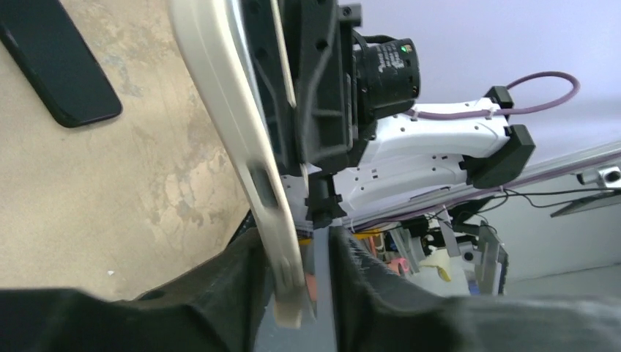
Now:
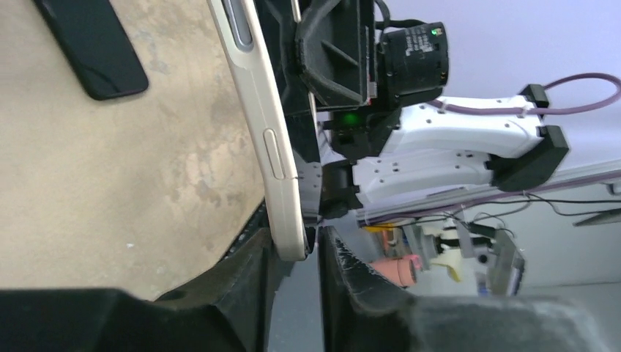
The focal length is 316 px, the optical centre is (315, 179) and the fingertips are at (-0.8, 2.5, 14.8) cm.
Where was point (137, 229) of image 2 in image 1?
[117, 256]
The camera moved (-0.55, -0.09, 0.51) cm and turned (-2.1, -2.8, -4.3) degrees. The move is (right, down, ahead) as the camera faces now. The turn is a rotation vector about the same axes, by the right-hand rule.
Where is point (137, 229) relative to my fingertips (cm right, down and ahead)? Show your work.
Same point in image 1: (117, 256)
Lens distortion: small
Corrected for the turn = (117, 256) rotated by (2.1, 2.8, 4.3) degrees = (135, 228)
Shift in x = 135 - 137 = -2 px, too small to triangulate
Depth by eye ~ 32.7 cm
Right of the camera ~ -18.6 cm
Down from the camera ~ 5.3 cm
From the fingertips = (right, down, depth) - fingertips = (-18.6, 5.3, 32.7) - (-0.8, 2.5, 14.8) = (-17.8, 2.8, 17.9) cm
Would closing now pinch that exact spot? no
